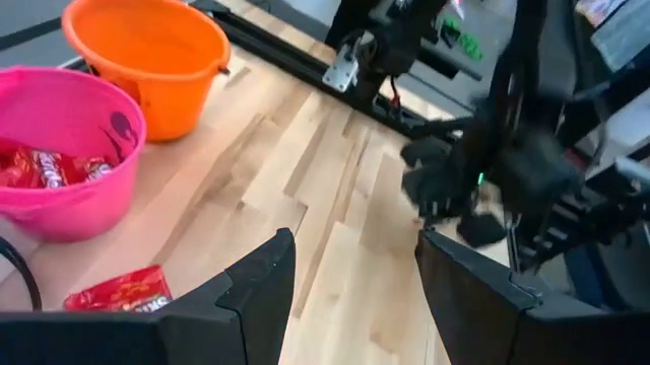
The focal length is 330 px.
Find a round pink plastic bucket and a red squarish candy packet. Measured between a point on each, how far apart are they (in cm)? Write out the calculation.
Round pink plastic bucket: at (71, 116), depth ≈ 34.2 cm
Red squarish candy packet: at (136, 292), depth ≈ 32.1 cm
Difference across the image ≈ 19.6 cm
Depth difference = 34.2 - 32.1 = 2.1 cm
Straight-line distance = √(difference across the image² + depth difference²) = √(19.6² + 2.1²) = 19.7 cm
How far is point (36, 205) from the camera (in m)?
0.248
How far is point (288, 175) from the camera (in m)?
0.499
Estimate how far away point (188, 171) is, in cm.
43.4
